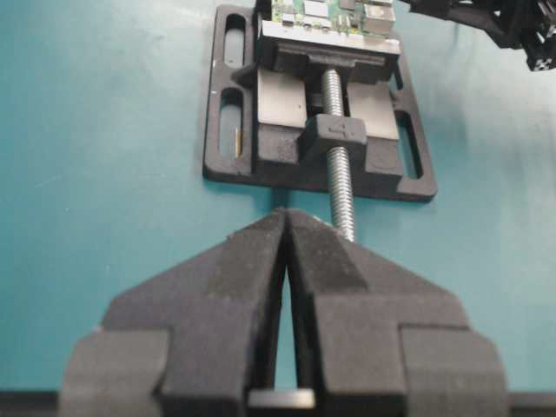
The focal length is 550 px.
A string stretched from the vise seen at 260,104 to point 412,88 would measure 14.8 cm.
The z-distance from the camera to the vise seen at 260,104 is 38.1 cm.
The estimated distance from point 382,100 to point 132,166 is 18.9 cm.
